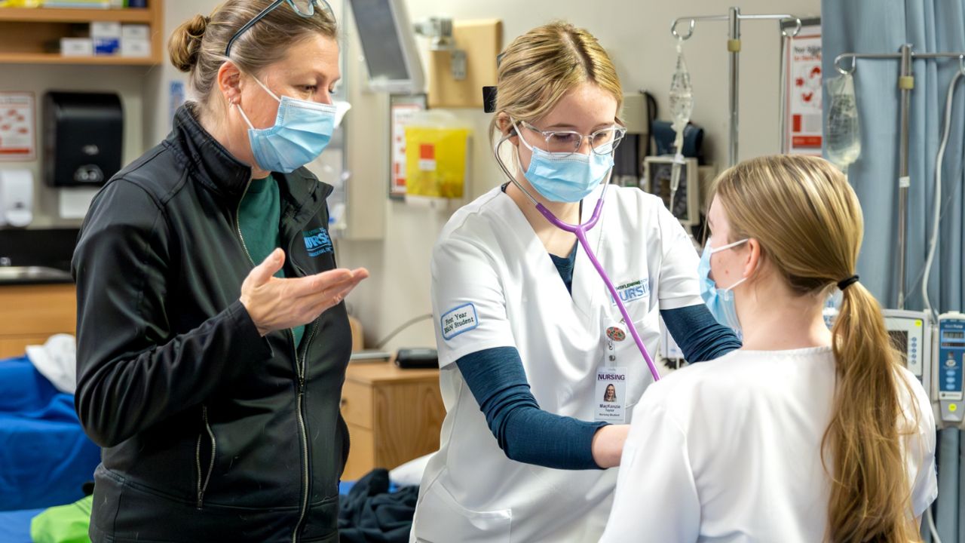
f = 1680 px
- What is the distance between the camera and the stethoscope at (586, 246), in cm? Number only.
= 235.2
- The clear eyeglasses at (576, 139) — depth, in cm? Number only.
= 234.8
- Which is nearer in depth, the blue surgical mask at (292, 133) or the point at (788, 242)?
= point at (788, 242)
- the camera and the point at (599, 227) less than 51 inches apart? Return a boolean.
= false
